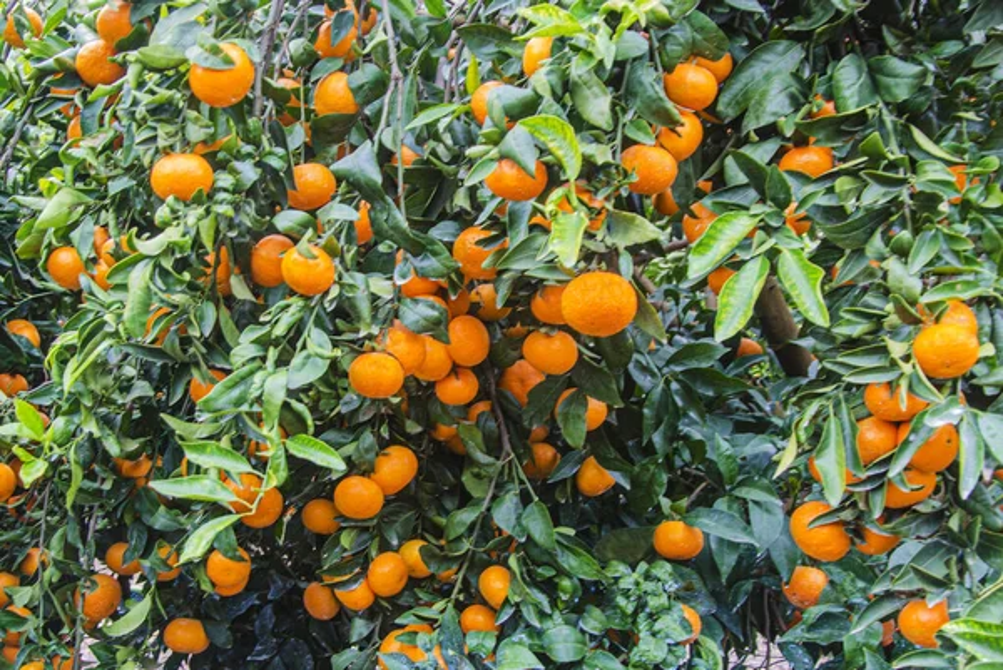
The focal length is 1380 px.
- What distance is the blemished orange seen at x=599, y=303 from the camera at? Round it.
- 4 feet
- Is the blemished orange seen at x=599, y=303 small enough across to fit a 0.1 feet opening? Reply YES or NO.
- NO
